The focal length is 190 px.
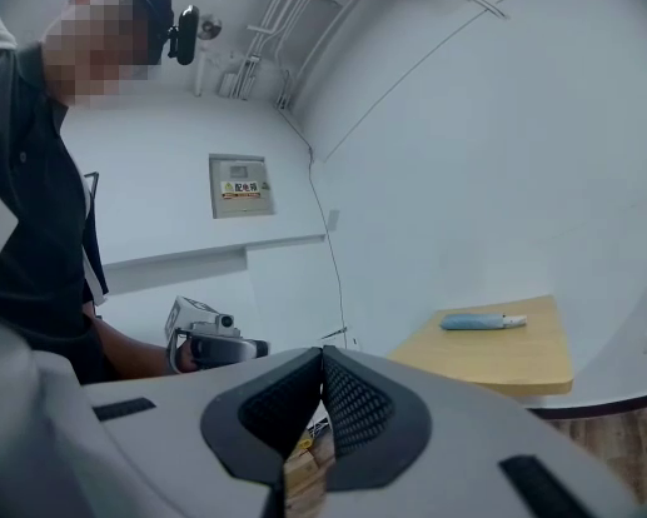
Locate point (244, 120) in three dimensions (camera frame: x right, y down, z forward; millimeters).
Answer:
(-733, -1277, 1451)

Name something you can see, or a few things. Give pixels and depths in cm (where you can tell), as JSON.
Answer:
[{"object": "table", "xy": [496, 360]}, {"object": "umbrella", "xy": [483, 323], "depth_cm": 55.6}]

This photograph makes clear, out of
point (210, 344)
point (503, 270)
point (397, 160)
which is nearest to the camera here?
point (210, 344)

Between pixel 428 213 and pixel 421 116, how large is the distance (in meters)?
0.565

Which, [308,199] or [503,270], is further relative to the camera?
[308,199]

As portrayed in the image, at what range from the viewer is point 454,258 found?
0.875m

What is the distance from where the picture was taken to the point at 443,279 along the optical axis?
942 mm

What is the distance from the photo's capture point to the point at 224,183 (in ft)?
4.209

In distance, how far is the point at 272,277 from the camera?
1.306 metres

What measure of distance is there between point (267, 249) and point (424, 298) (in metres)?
1.102

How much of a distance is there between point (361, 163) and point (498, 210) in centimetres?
94.2

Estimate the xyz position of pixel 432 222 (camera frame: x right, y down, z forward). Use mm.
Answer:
(602, -205, 949)

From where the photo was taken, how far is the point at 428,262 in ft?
3.292

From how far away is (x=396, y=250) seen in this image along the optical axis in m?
1.172

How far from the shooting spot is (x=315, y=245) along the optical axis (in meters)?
1.538

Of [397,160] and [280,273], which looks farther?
[280,273]

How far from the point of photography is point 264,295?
4.106 feet

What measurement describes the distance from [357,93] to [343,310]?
67.78 inches
